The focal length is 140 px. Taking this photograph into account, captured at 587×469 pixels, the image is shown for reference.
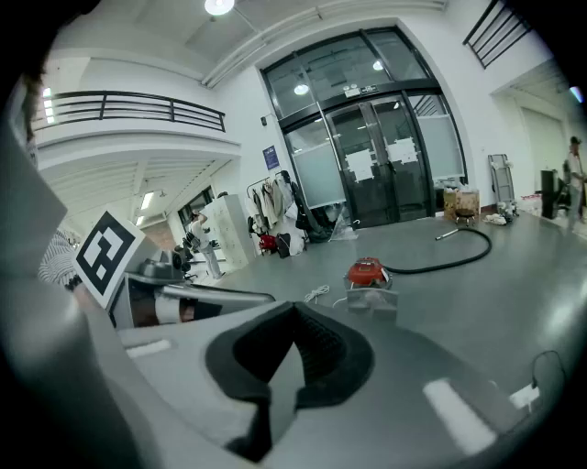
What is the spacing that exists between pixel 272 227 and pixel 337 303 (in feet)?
6.216

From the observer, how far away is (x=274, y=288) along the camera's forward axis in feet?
5.420

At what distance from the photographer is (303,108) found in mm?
2237

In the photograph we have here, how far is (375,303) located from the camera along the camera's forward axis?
2.027ft

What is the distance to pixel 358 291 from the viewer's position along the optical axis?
0.665m

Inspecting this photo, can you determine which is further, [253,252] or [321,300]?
[253,252]

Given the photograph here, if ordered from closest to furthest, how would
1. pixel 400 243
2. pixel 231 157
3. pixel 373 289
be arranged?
pixel 373 289 < pixel 400 243 < pixel 231 157

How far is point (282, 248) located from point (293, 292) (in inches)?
43.83

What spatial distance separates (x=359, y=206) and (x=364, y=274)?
223.5 centimetres

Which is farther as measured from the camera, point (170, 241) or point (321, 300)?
point (170, 241)

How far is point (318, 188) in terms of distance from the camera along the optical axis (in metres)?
2.819

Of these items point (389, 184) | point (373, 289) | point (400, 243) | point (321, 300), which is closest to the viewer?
point (373, 289)

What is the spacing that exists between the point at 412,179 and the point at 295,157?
239.6 centimetres

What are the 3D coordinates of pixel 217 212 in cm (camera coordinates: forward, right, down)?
(308.3, -185.6, -51.9)

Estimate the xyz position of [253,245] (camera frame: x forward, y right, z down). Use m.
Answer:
(3.404, -1.032, 0.294)

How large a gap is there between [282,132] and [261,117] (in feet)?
1.802

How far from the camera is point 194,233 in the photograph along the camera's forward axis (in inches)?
112.32

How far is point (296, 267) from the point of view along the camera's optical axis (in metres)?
2.022

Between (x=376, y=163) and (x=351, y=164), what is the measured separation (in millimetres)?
477

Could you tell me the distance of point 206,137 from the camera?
2.065 metres

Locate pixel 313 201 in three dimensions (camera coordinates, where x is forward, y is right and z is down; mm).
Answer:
(2961, 409, -689)

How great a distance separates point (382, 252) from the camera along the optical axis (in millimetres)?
1647

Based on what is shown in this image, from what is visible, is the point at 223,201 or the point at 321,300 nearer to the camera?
the point at 321,300
